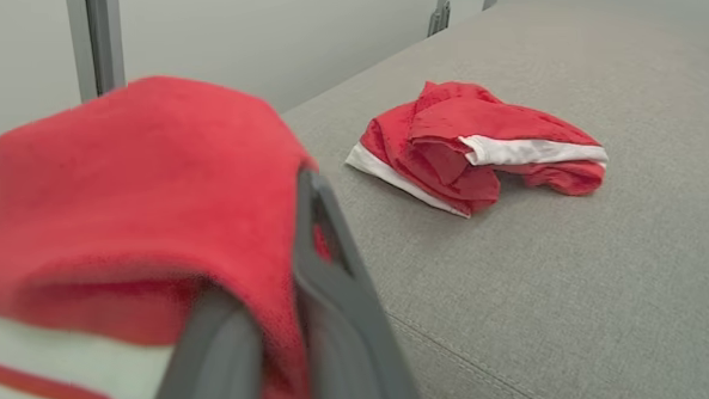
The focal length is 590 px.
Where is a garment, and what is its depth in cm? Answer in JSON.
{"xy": [457, 137], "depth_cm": 45.1}
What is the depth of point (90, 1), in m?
0.726
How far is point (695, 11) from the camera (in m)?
1.281
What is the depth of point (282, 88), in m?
1.139
